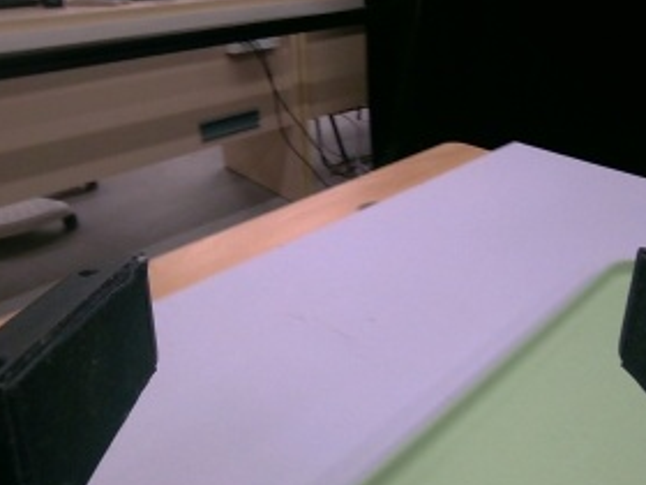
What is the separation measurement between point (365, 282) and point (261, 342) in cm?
10.4

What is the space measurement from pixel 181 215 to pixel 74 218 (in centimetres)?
36.2

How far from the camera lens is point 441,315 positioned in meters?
0.372

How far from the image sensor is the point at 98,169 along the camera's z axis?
1.324 m

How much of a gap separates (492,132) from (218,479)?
112.1 cm

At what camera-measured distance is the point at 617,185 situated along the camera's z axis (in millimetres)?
549

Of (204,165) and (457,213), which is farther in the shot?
(204,165)

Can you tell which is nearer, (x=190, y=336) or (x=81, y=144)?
(x=190, y=336)

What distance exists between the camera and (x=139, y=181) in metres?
2.049

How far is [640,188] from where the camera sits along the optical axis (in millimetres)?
543

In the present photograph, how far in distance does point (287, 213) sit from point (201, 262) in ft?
0.398

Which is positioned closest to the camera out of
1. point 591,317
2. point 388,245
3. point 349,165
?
point 591,317

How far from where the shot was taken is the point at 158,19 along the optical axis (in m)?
1.205

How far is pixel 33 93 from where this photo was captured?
1149 millimetres

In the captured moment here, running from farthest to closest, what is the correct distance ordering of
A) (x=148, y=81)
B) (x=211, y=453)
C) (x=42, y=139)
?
(x=148, y=81)
(x=42, y=139)
(x=211, y=453)

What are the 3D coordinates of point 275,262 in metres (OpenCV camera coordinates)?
(-0.041, 0.017, 0.442)

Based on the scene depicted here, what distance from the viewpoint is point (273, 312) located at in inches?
15.02

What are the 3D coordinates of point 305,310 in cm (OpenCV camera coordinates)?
(-1.3, 5.2, 38.4)

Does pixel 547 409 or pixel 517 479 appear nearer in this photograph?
pixel 517 479

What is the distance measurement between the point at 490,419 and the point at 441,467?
46 millimetres

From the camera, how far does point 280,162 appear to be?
1815 mm

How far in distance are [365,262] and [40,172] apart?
1.099 m

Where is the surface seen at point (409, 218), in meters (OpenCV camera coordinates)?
(0.087, -0.024, 0.503)
